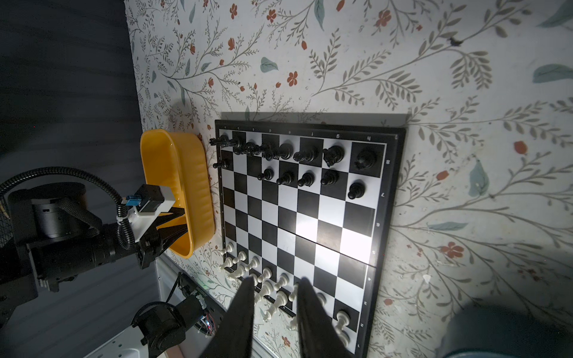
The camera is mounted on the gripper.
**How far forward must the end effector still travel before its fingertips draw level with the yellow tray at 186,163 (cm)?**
Roughly 27.3 cm.

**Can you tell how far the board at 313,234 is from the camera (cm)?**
Looks like 26.5 cm.

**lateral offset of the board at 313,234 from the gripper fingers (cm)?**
Close to 5.1 cm right.

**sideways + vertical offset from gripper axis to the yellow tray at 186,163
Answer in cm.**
Go 15.9 cm left and 5.9 cm down.

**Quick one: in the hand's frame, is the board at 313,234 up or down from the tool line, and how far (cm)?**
You'd move 9.8 cm down.

